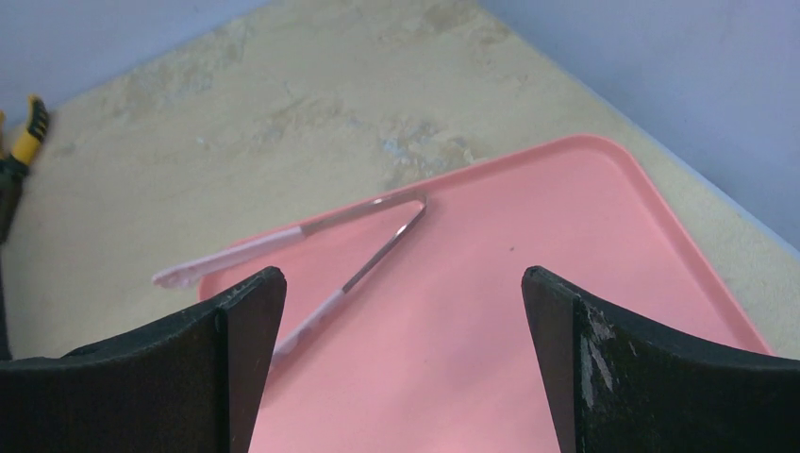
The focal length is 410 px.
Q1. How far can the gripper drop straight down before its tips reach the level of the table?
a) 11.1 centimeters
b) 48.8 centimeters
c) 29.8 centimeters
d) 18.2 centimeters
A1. a) 11.1 centimeters

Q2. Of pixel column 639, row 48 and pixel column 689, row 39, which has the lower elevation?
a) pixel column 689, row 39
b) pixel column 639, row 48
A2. b) pixel column 639, row 48

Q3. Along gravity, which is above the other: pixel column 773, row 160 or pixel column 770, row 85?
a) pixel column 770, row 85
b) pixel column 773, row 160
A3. a) pixel column 770, row 85

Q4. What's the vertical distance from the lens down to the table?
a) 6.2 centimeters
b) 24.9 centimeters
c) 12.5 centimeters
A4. b) 24.9 centimeters

